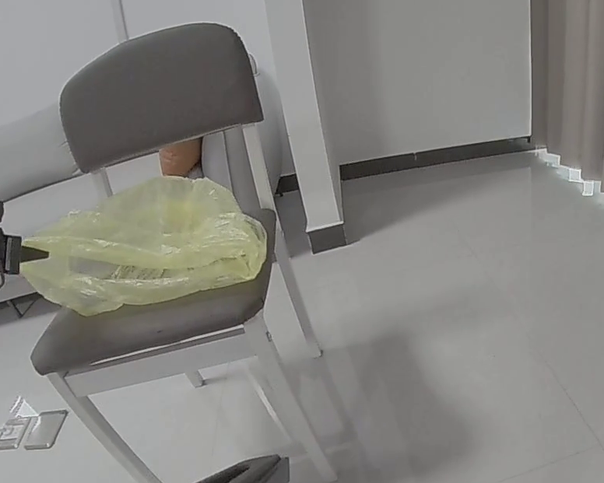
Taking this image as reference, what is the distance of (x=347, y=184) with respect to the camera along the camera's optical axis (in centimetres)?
216.9

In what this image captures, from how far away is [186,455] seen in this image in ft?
2.96

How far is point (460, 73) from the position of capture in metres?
1.92

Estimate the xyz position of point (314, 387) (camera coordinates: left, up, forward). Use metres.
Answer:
(-0.017, -0.348, 0.967)

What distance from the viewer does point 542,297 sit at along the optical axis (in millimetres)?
980

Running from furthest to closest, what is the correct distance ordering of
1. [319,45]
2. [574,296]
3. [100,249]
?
[319,45], [574,296], [100,249]

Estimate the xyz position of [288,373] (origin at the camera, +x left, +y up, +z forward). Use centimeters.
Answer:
(4.7, -33.3, 104.2)

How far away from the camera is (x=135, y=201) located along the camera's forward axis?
0.73 meters

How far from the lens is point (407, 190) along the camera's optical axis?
1904 mm

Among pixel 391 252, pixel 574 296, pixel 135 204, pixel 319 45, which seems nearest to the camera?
pixel 135 204

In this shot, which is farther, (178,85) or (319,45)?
(319,45)

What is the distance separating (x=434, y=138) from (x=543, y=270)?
1194mm

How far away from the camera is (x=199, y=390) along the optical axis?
108.7 centimetres

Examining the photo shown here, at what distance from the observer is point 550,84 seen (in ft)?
5.58

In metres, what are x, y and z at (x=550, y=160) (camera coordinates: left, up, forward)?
(-1.298, 0.466, 1.868)

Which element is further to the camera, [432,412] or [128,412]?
[128,412]

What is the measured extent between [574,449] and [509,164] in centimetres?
172.3

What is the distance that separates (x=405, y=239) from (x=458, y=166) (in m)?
0.84

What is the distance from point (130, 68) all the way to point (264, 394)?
760 millimetres

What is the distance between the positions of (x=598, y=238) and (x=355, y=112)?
135.7 cm

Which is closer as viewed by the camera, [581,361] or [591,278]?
[581,361]

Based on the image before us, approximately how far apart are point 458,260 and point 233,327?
92.3 centimetres

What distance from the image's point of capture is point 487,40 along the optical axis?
5.981 feet
